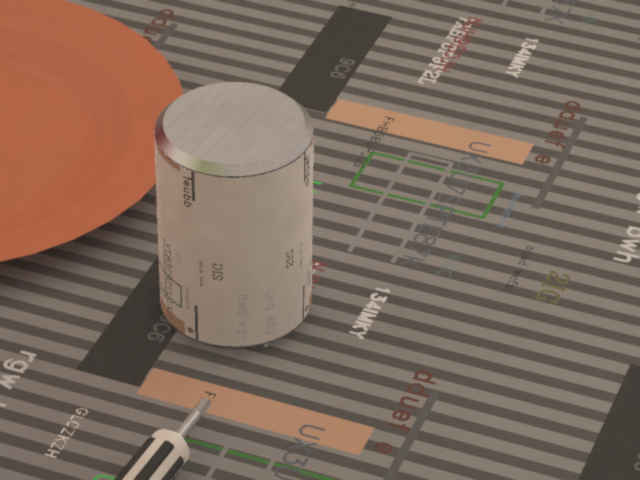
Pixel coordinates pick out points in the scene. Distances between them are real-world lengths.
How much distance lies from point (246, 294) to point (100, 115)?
8.15 inches

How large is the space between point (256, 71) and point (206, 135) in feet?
0.80

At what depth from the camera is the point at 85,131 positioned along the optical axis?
4.354ft

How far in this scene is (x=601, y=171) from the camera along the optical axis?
1311mm

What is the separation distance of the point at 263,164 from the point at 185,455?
0.14m

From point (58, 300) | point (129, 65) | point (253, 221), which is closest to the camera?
point (253, 221)

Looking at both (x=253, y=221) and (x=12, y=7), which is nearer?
(x=253, y=221)

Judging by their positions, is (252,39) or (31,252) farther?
(252,39)

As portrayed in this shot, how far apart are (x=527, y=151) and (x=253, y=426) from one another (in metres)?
0.26

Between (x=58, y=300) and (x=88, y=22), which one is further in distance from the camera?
(x=88, y=22)

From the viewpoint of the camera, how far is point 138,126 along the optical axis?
131.7cm

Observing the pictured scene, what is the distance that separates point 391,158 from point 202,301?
186mm

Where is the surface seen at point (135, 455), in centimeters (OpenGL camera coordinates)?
(-8.2, -9.6, -110.6)

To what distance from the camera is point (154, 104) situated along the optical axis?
132.9 centimetres

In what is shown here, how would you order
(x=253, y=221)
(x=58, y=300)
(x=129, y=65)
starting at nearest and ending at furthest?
(x=253, y=221)
(x=58, y=300)
(x=129, y=65)

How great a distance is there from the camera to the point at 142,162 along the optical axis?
50.68 inches

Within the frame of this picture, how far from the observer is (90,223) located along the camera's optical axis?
124.1cm

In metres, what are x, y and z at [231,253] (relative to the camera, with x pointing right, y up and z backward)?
(-0.041, -0.006, -1.153)

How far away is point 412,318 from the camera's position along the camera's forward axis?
121.3cm

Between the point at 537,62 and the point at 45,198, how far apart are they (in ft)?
0.98

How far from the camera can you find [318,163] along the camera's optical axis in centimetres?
131.4

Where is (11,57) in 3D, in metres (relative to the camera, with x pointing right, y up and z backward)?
(-0.171, 0.101, -1.379)

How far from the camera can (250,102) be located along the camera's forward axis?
45.86 inches
